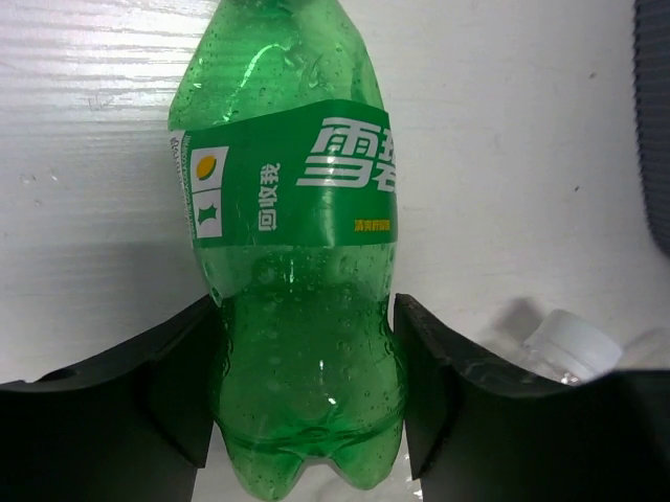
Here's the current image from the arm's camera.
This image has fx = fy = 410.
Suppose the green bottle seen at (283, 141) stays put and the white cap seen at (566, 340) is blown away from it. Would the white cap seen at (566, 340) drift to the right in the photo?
yes

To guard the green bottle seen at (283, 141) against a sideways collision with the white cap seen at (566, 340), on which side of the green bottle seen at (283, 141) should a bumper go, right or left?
right

